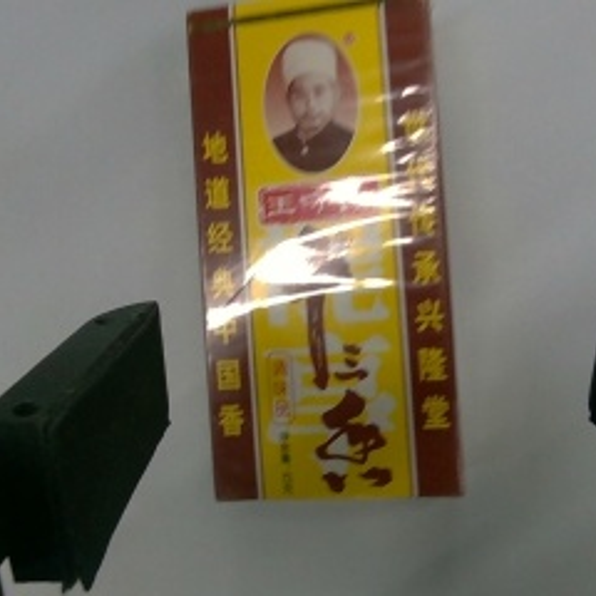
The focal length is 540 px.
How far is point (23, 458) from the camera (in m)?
0.062
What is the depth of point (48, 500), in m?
0.064
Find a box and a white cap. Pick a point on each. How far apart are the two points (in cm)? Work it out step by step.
Box: pixel (314, 90), depth ~ 12.7 cm
White cap: pixel (309, 55), depth ~ 12.7 cm
Offset in the image plane ~ 0.8 cm
Depth offset = 12.7 - 12.7 = 0.0 cm
Straight-line distance = sqrt(offset in the image plane**2 + depth offset**2) = sqrt(0.8**2 + 0.0**2) = 0.8 cm
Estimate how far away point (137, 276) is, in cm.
15.7
